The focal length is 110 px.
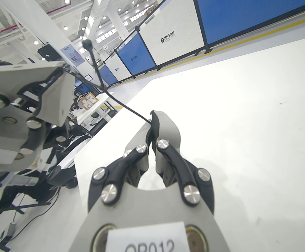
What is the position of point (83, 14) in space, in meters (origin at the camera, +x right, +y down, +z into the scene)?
(-3.213, -4.837, 4.839)

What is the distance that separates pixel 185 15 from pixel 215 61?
3.237 ft

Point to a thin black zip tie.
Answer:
(131, 110)

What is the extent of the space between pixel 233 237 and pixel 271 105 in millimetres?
206

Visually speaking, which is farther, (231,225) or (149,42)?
(149,42)

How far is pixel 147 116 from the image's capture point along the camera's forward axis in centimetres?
38.2

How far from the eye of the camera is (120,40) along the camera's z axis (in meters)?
5.408

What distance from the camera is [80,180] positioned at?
32.7 cm

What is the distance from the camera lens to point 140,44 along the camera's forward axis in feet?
9.000

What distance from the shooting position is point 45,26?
11.293 feet

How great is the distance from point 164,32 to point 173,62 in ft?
2.100

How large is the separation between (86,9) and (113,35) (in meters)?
1.298

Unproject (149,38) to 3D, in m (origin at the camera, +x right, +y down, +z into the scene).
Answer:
(-0.100, -1.909, 2.484)

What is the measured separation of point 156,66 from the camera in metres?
3.014

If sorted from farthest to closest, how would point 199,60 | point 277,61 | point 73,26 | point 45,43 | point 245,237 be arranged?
point 73,26, point 45,43, point 199,60, point 277,61, point 245,237

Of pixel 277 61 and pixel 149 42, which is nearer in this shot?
pixel 277 61

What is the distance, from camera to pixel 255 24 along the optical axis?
149.8 centimetres

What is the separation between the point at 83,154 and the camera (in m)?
0.448
